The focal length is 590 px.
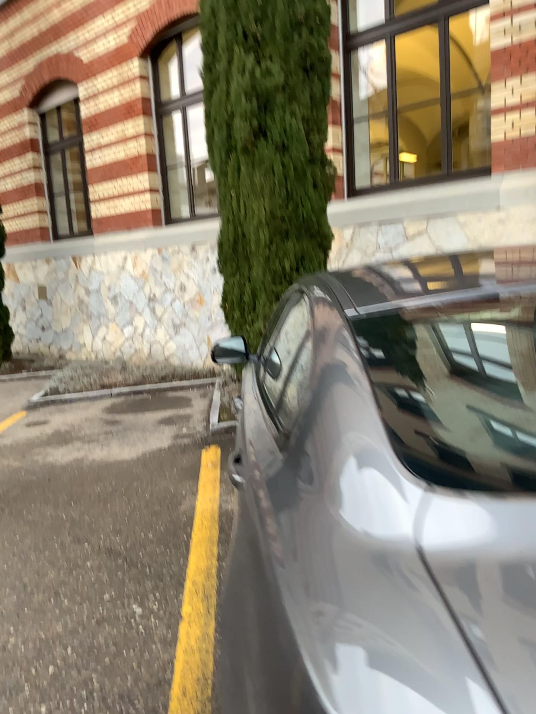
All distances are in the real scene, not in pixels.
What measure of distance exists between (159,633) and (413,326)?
1.76 meters

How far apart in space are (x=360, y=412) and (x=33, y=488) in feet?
12.2

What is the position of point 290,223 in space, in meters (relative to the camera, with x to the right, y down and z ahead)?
(0.20, -1.05, 4.93)

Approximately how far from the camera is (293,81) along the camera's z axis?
189 inches

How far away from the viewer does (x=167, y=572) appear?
285 centimetres

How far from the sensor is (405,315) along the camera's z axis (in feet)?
4.28

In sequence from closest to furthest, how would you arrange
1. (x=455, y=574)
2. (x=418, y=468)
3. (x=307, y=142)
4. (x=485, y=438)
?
(x=455, y=574) → (x=418, y=468) → (x=485, y=438) → (x=307, y=142)

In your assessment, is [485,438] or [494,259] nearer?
[485,438]

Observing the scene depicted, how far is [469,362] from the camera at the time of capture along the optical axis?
3.86ft

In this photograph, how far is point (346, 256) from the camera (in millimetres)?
1815

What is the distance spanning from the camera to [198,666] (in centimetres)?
210

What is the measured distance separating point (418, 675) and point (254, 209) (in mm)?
4643

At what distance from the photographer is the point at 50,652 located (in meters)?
2.29

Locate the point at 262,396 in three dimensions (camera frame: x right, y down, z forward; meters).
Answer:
(-0.01, 0.14, 1.75)

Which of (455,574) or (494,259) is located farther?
(494,259)

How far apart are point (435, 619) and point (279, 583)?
0.97ft

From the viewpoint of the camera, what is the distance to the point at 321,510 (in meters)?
0.96

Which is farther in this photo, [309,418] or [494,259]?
[494,259]

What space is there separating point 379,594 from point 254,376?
133 centimetres

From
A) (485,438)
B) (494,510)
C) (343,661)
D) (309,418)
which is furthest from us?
(309,418)

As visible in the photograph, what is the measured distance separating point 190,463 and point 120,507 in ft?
2.60

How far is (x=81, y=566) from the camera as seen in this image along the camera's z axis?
2957 mm

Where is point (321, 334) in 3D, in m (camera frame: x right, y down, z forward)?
(0.13, -0.04, 1.47)
